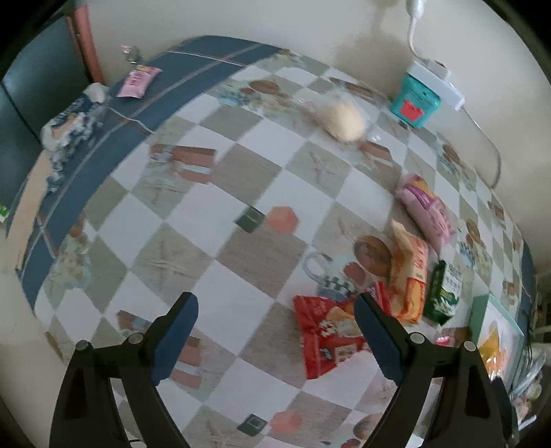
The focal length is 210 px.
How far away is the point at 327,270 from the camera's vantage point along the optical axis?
0.198 meters

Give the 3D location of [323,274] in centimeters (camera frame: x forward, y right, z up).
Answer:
(19.6, 4.7, -3.6)

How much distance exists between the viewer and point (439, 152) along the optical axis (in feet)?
0.968

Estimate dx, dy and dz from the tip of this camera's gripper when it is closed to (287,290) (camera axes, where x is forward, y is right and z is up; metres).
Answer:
(0.057, 0.012, -0.014)

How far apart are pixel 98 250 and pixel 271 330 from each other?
20.4cm

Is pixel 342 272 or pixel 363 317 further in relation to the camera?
pixel 342 272

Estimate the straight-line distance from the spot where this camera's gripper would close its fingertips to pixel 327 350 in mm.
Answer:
68

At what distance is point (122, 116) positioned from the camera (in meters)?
0.237

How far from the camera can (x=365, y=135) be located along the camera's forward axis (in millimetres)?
270

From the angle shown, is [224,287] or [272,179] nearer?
[224,287]

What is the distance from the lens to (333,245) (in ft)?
0.679

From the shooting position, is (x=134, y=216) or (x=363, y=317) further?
(x=134, y=216)

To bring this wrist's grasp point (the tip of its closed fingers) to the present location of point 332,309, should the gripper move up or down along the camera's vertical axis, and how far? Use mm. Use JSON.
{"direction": "down", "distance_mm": 23}

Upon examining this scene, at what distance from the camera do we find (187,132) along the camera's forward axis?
0.767ft

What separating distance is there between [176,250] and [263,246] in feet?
0.278

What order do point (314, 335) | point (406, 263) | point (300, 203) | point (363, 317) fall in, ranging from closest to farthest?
point (363, 317) < point (314, 335) < point (406, 263) < point (300, 203)

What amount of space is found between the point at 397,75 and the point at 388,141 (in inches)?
7.58

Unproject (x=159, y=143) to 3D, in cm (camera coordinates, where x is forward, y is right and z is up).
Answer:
(22.4, -14.8, 12.0)

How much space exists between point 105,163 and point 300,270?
11.27 inches

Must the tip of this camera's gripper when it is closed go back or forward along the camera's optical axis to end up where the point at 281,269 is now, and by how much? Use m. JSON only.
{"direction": "forward", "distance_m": 0.063}

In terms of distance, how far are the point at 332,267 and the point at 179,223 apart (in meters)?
0.157

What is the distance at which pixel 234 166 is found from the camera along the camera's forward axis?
22.3cm

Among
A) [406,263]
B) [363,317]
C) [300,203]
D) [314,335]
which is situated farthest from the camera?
[300,203]

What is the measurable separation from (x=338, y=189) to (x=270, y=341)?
0.176 m

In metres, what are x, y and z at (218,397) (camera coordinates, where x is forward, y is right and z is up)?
(0.146, -0.051, -0.146)

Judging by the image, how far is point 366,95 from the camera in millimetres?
316

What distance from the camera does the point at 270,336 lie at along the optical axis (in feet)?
0.566
